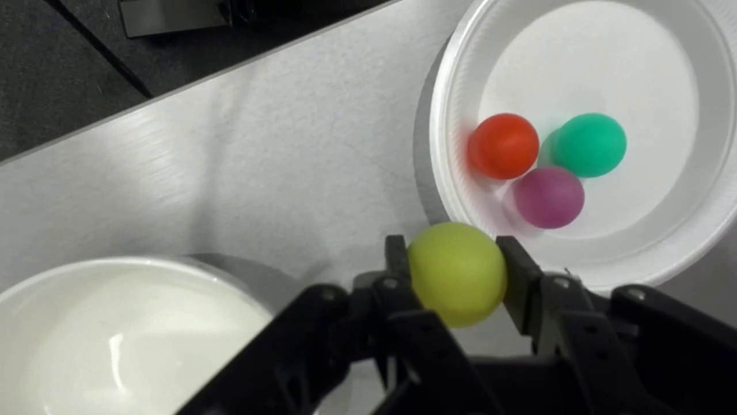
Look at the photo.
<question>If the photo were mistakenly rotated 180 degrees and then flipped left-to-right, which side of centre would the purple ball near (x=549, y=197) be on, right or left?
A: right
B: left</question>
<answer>A</answer>
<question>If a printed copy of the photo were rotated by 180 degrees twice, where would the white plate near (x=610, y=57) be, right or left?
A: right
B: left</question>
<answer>A</answer>
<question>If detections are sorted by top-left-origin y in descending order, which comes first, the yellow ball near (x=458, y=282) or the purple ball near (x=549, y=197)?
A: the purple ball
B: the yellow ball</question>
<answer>B</answer>
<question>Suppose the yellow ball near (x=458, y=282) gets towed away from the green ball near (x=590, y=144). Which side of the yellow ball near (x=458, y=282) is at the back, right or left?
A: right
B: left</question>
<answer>A</answer>
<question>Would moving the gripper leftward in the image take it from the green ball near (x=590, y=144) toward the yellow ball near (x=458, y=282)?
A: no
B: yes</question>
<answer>B</answer>
